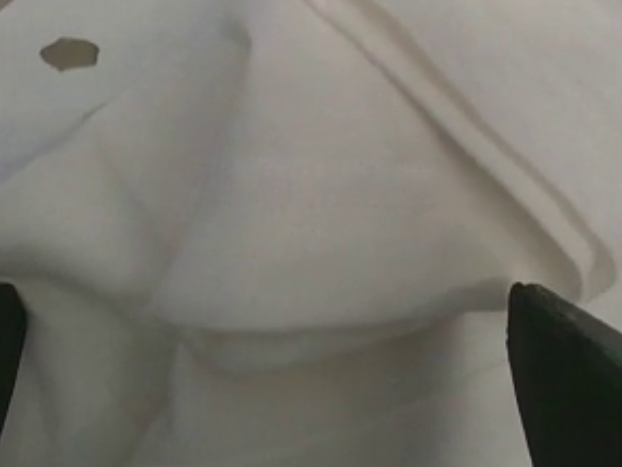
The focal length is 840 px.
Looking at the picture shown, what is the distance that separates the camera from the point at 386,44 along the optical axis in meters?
0.153

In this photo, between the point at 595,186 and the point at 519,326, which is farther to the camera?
the point at 595,186

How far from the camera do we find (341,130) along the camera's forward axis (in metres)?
0.152

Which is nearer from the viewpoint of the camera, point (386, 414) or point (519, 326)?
point (519, 326)

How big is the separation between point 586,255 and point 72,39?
10.6 cm

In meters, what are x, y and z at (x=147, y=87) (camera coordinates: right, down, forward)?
(-0.030, -0.027, 0.151)

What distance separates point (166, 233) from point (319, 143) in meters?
0.032

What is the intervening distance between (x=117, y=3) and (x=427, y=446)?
105 millimetres

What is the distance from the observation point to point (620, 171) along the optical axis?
16.5 cm

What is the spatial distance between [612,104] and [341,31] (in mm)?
57

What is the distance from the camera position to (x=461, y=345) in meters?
0.169

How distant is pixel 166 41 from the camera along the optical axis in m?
0.157

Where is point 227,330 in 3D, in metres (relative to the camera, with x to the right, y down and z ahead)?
(-0.015, 0.017, 0.149)

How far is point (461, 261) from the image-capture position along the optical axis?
0.160 meters

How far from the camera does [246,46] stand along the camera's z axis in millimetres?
152

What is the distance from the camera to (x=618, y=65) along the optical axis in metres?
0.166

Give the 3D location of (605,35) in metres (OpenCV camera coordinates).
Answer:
(0.059, -0.040, 0.165)

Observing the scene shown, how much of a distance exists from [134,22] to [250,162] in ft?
0.119

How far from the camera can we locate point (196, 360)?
0.511 feet

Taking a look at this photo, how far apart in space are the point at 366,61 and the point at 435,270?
0.041 meters
